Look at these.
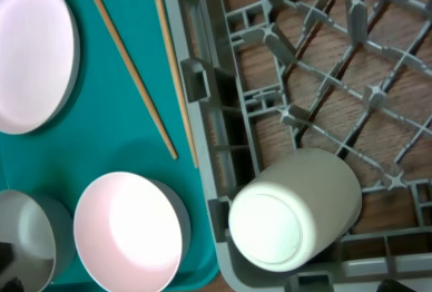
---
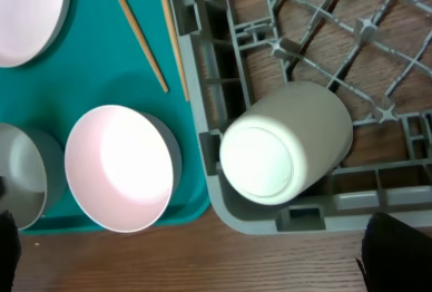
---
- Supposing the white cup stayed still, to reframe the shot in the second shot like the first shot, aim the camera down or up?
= up
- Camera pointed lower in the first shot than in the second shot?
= no
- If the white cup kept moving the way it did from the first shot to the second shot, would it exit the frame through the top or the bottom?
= the top
